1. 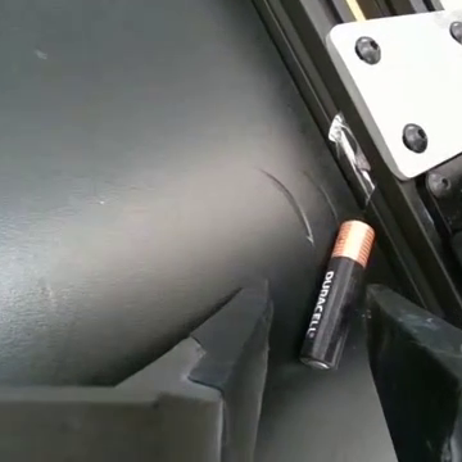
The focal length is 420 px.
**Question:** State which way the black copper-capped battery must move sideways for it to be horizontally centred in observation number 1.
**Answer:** left

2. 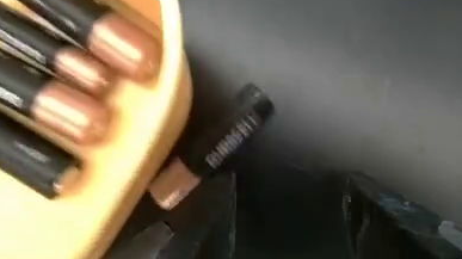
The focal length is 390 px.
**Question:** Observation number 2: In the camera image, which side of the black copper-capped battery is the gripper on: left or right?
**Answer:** right

